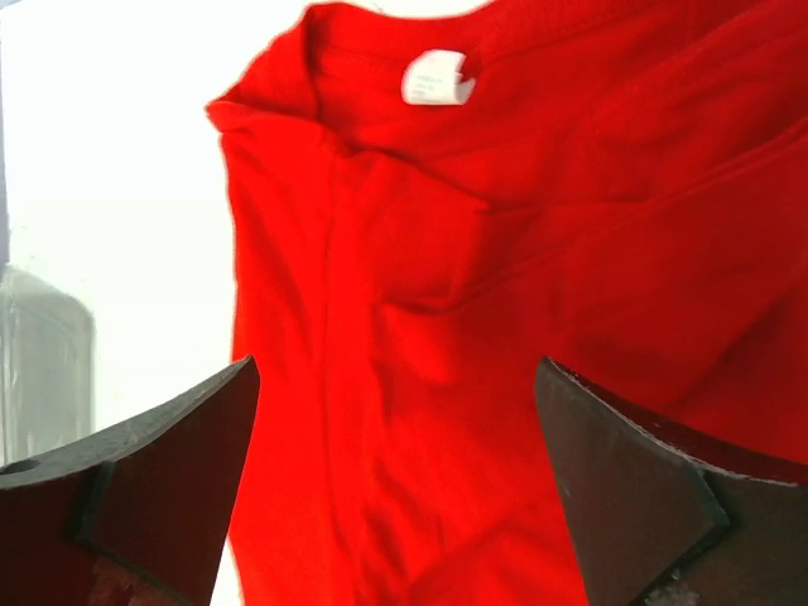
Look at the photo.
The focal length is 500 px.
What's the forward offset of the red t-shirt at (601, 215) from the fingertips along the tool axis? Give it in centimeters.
4.4
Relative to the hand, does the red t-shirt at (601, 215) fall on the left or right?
right
